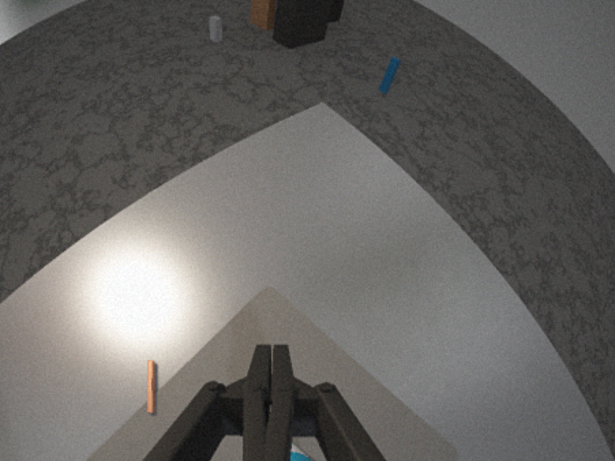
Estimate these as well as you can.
Tell me whether the driver bit sits left of the fingers. Reply YES or NO.
Answer:
YES.
Looking at the wrist camera feed, what's the up/down separation between the point at (483, 458) and the gripper's pointing line, in cm?
Answer:
28 cm down.
Lining up with the point at (57, 388) — what's the left/right and up/down move for the gripper, in cm?
Answer:
28 cm left, then 16 cm down.
Would lining up on the point at (430, 308) mean heading right? Reply YES or NO.
Answer:
YES.
Going 20 cm along the direction the fingers point: short of the driver bit still? Reply YES or NO.
Answer:
NO.
How far from the camera would you say the point at (57, 388) is, in cm?
Answer:
Approximately 33 cm.
By how much, and which way, is the point at (483, 458) off to the side of the gripper, in cm?
Answer:
30 cm right.
